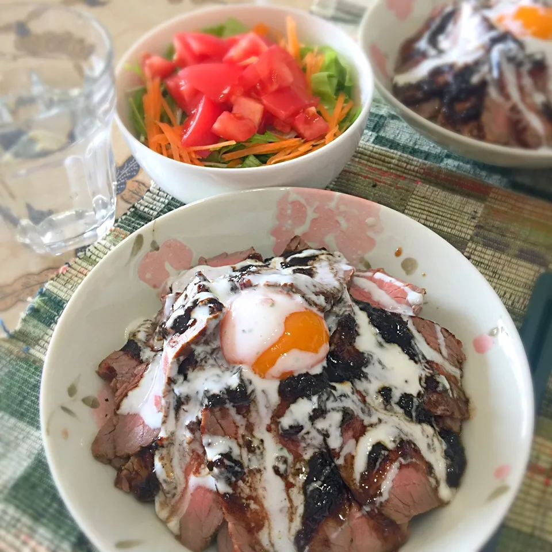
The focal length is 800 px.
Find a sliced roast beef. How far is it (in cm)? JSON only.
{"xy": [387, 292], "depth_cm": 35.6}
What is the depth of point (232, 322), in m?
0.321
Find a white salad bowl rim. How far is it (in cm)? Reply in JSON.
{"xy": [207, 10], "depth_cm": 43.1}
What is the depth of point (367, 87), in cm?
39.9
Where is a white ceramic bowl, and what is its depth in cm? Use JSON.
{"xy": [255, 176], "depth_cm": 36.5}
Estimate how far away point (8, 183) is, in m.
0.372
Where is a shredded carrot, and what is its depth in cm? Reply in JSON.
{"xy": [262, 149], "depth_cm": 38.6}
